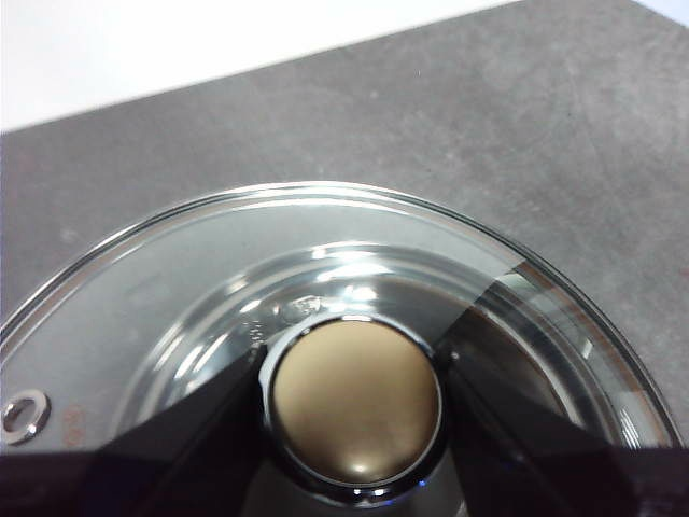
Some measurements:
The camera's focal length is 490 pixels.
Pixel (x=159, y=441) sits 8.3 cm from the camera.
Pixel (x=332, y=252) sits 18.3 cm from the camera.
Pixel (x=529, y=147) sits 58.2 cm from the camera.
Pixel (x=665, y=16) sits 82.4 cm from the camera.
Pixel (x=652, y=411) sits 14.7 cm from the camera.
